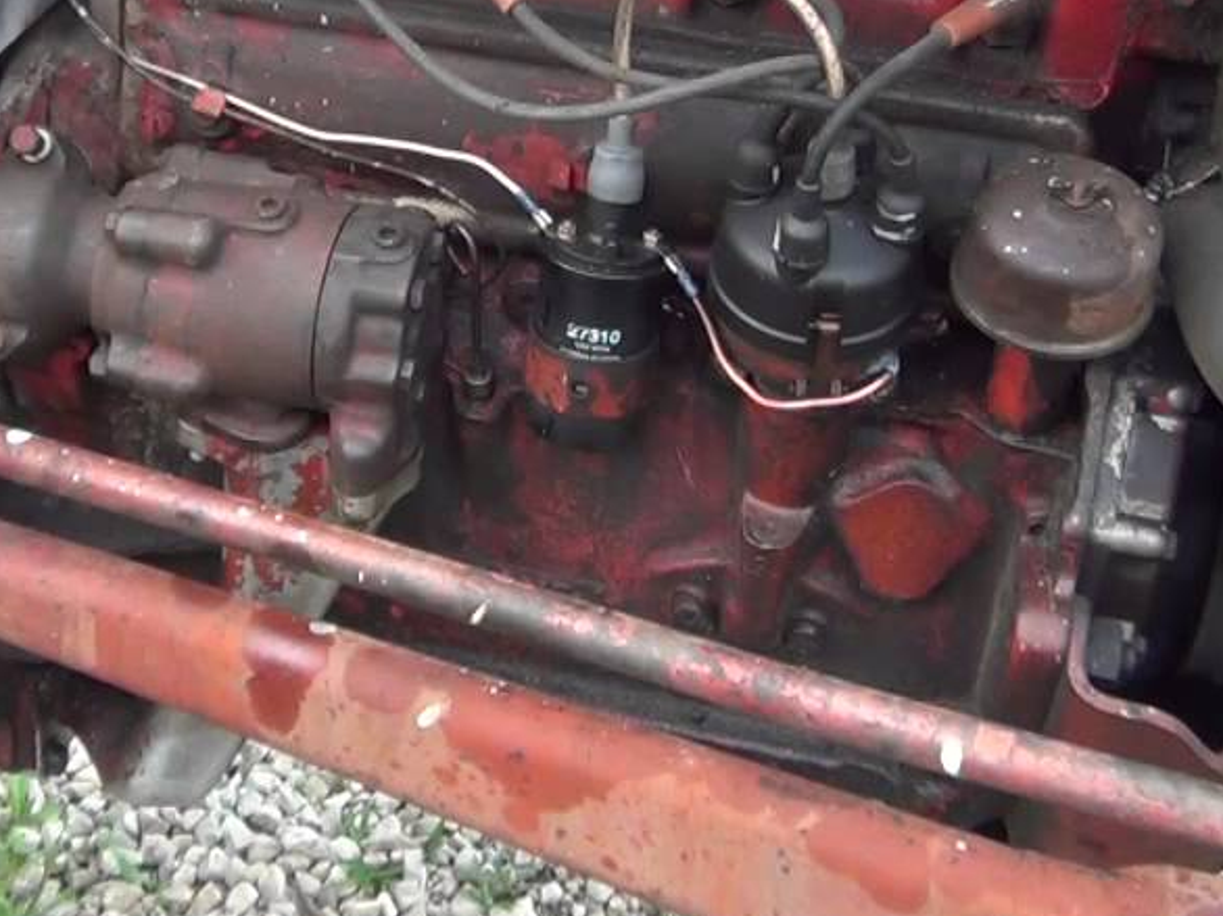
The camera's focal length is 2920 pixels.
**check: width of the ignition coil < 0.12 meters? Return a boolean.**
true

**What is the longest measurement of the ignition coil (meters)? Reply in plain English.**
It's about 0.15 meters long.

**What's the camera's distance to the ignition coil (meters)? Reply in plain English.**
The ignition coil sits about 1.34 meters away.

